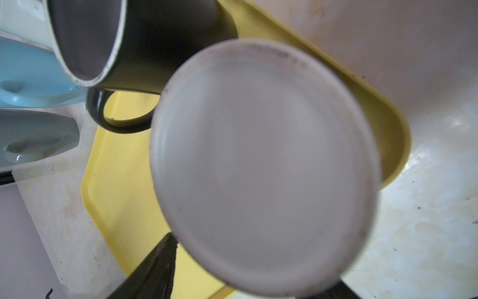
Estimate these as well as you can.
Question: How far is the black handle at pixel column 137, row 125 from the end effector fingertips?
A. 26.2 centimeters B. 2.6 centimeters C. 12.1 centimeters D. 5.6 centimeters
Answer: C.

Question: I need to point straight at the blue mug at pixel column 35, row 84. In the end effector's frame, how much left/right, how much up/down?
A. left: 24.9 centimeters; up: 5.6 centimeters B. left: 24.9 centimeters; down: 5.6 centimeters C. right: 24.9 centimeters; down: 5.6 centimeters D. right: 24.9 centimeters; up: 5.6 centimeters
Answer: A.

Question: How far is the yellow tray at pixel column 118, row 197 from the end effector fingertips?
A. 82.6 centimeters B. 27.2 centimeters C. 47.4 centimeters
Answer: B.

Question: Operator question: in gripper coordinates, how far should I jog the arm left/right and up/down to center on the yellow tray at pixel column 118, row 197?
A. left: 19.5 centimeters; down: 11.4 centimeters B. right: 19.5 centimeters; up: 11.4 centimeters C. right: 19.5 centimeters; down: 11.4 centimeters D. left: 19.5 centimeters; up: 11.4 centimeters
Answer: A.

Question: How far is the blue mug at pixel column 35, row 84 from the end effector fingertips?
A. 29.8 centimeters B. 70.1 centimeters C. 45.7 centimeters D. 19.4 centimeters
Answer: A.

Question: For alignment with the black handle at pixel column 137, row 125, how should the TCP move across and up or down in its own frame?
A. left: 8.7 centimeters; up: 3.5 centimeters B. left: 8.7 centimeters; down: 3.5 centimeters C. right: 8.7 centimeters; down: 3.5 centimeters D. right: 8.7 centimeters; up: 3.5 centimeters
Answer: A.

